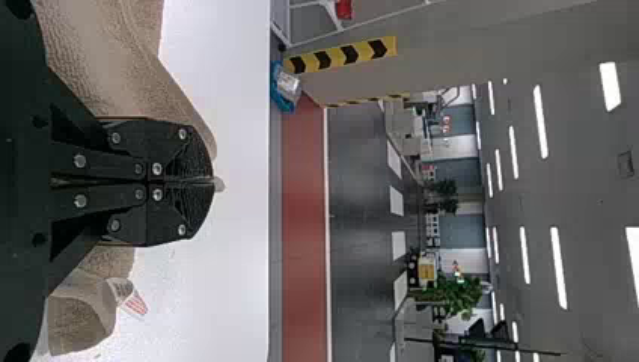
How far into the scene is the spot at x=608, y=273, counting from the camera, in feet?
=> 12.1
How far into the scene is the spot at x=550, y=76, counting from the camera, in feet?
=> 16.5
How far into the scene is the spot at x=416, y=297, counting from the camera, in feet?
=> 25.9
